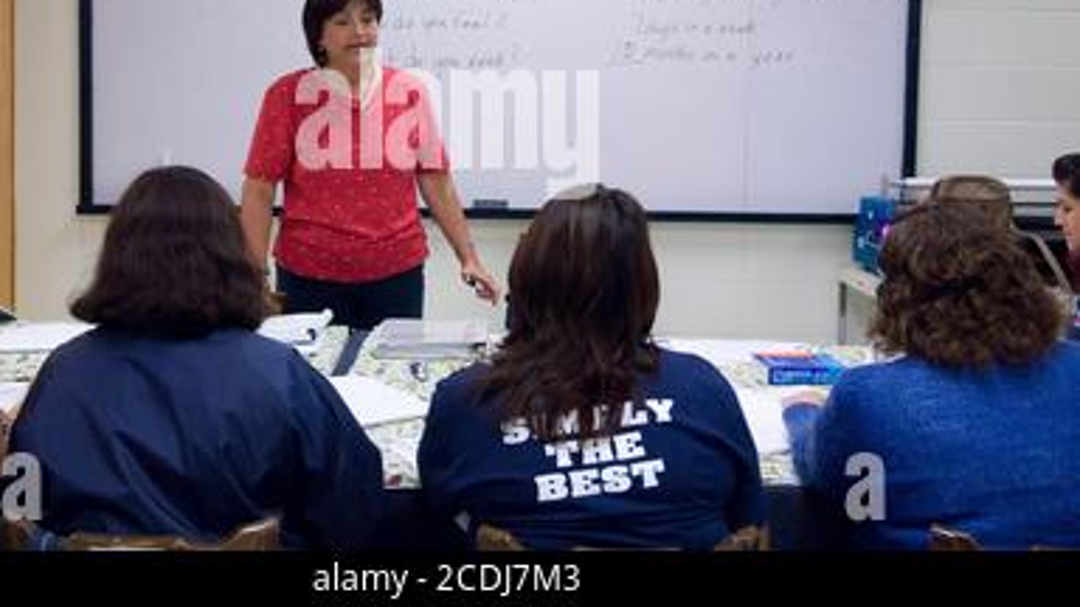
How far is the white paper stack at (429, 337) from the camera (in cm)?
234.2
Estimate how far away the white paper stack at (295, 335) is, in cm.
242.6
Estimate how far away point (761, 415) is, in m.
1.873
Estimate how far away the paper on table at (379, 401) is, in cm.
195.3
